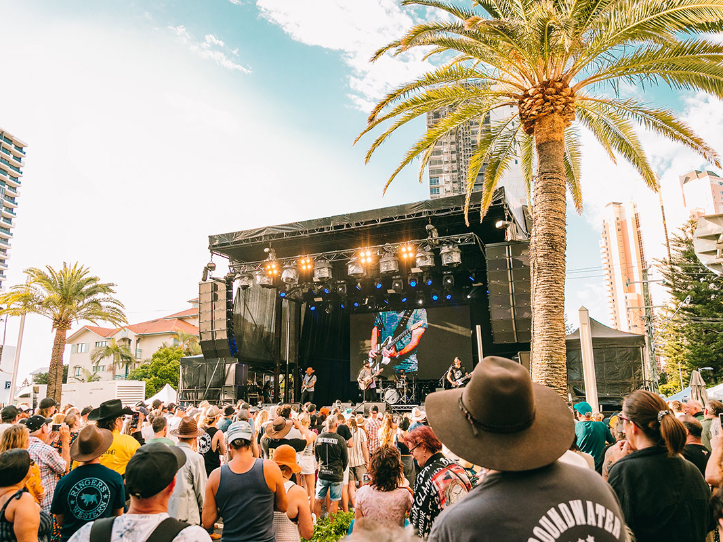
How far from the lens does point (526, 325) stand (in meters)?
15.4

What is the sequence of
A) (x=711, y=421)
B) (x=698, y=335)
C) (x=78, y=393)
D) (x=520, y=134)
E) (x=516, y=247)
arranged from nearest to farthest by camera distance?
(x=711, y=421)
(x=520, y=134)
(x=516, y=247)
(x=78, y=393)
(x=698, y=335)

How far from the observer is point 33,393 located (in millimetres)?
28380

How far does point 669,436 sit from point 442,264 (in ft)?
46.5

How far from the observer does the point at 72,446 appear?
11.1 feet

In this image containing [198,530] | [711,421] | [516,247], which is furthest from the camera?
[516,247]

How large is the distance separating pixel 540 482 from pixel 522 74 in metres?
8.00

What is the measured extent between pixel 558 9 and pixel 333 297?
16069 millimetres

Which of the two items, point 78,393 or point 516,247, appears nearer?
point 516,247

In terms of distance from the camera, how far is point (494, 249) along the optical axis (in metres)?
15.7

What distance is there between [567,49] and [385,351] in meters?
16.3

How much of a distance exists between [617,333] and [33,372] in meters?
73.3

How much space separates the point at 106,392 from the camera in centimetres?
2576

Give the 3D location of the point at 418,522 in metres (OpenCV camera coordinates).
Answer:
(0.33, 1.49, 3.02)

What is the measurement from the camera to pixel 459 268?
63.9 ft

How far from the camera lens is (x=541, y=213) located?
7809mm

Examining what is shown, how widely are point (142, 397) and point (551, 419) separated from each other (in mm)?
28915

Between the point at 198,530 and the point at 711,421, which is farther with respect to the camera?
the point at 711,421

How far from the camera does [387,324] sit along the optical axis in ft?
74.4

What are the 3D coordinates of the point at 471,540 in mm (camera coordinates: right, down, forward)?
(294, 722, 1373)

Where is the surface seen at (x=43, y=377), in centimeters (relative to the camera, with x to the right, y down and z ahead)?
(-3887, 1296, 6125)

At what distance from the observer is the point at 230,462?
140 inches

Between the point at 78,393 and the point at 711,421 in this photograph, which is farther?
the point at 78,393
